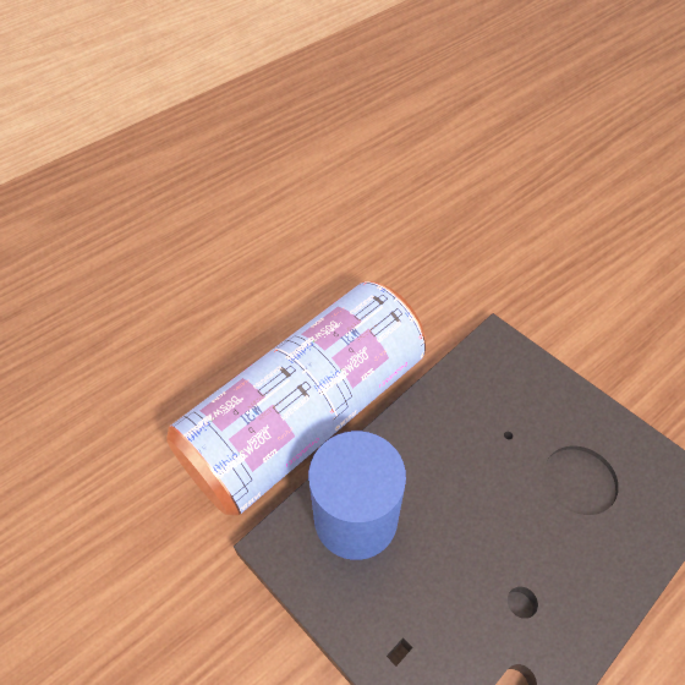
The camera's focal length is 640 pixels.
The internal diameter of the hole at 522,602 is 1.3 centimetres.
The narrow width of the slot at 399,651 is 0.6 centimetres.
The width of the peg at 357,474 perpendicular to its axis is 3.9 centimetres.
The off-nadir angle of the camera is 34 degrees.
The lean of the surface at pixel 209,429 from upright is 86 degrees.
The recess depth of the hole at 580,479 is 0.4 centimetres.
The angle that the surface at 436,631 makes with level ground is 0 degrees.
